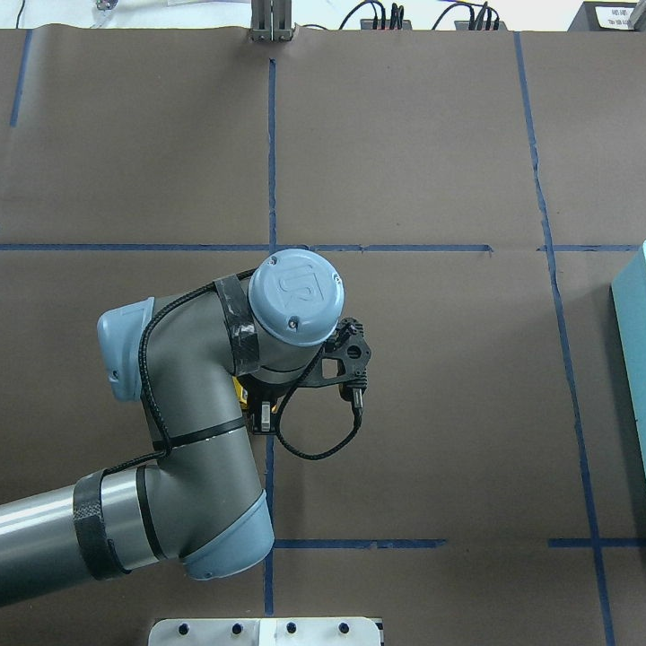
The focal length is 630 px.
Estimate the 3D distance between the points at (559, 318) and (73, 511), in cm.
67.9
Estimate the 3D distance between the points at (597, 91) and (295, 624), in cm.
90.2
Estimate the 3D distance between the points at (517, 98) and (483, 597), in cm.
73.6
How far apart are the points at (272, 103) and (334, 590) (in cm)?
70.9
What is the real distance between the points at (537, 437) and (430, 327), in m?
0.196
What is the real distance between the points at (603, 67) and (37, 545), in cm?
106.7
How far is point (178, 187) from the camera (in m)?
0.931
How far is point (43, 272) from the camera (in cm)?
88.4
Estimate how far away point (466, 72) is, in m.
1.019
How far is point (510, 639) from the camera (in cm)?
72.3
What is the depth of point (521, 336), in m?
0.853
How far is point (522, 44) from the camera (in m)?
1.033
